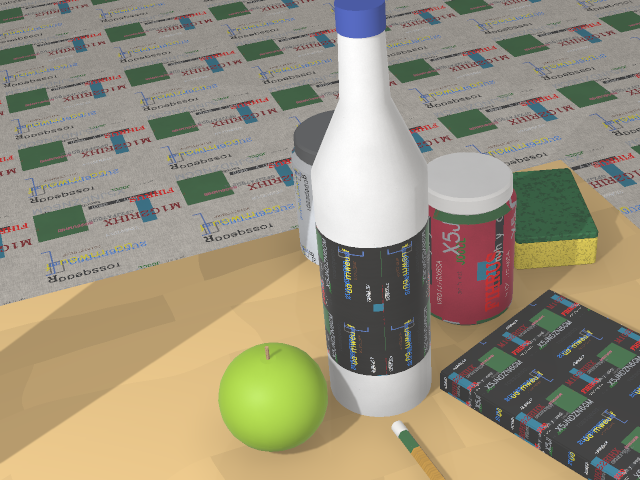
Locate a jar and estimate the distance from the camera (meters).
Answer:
[470, 237], 0.761 meters

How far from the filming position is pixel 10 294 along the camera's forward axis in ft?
6.664

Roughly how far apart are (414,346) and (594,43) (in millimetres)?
2249

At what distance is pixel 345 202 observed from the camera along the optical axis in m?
0.640

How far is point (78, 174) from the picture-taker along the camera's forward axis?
2.401 meters

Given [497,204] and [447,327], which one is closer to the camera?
[497,204]

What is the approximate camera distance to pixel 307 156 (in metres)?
0.833

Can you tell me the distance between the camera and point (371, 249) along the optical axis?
65.6cm

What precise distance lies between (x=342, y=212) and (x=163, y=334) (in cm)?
25.6

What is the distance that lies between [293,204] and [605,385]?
1.531 metres

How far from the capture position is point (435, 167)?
0.786m

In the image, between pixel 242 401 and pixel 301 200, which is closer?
pixel 242 401

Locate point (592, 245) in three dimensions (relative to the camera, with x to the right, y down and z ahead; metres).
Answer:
(0.228, 0.005, 0.857)

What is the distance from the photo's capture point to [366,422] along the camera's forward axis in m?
0.737

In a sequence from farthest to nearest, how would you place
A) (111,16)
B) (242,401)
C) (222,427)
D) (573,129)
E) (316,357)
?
(111,16) → (573,129) → (316,357) → (222,427) → (242,401)

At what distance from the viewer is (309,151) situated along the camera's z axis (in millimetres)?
830

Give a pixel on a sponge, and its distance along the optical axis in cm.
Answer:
(552, 221), 86.8 cm

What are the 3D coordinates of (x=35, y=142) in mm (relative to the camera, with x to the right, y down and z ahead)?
(-708, -242, 2548)

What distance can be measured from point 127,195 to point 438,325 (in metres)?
1.587
